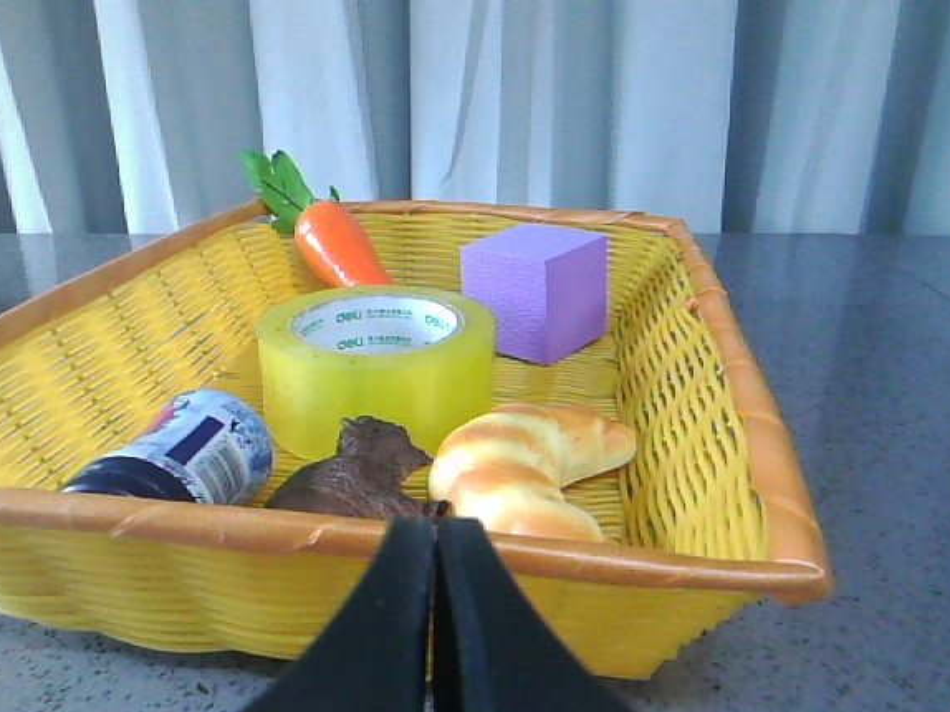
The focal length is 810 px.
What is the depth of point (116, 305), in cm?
38.4
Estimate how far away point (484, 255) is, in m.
0.450
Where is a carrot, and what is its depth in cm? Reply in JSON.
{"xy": [331, 232], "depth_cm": 50.4}
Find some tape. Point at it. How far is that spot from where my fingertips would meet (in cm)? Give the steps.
Where the fingertips would meet: at (454, 601), depth ~ 11.7 cm
Tape: at (376, 370), depth ~ 32.6 cm
Ahead = object depth - fingertip depth = 32.6 - 11.7 = 20.9 cm
Right of the fingertips ~ -2.6 cm
Down from the fingertips ~ -3.5 cm
Total distance = sqrt(ahead**2 + right**2 + down**2) = sqrt(20.9**2 + (-2.6)**2 + (-3.5)**2) = 21.3 cm
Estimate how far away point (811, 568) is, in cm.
17.9
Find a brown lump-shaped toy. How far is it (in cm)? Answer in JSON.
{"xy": [348, 472], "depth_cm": 28.9}
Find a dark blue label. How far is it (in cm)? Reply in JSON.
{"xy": [189, 451], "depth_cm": 27.9}
